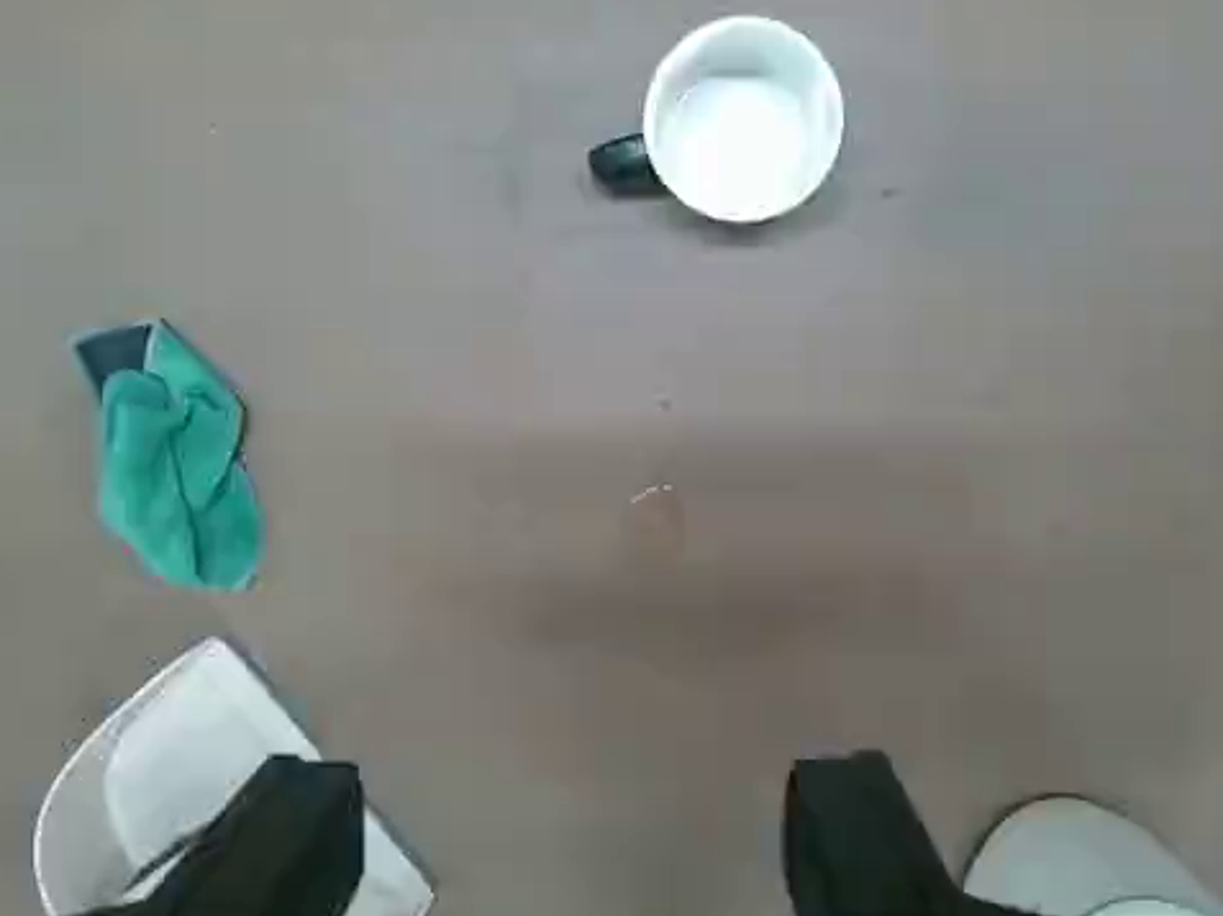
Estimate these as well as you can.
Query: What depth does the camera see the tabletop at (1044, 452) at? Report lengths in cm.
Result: 58
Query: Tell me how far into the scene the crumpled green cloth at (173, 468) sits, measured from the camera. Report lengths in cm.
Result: 56
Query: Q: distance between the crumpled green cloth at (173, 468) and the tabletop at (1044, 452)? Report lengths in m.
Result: 0.51
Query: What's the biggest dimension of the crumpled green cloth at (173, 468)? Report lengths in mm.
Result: 156
